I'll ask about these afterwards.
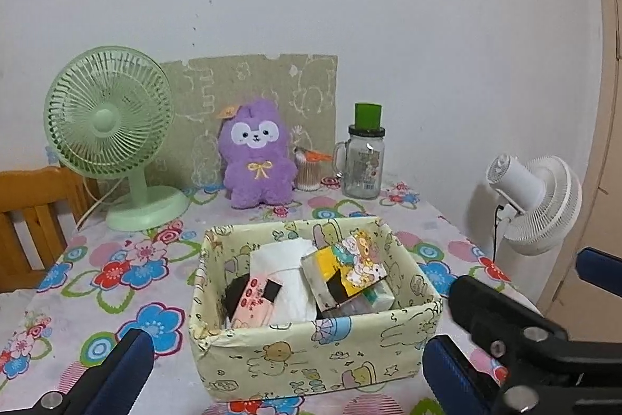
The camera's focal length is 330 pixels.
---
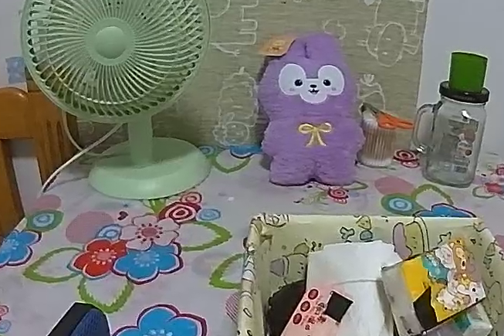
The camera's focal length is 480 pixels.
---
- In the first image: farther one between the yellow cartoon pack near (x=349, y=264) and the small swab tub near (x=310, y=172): The small swab tub
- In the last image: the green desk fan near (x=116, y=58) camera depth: 47 centimeters
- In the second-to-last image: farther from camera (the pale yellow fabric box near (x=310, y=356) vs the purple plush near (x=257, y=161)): The purple plush
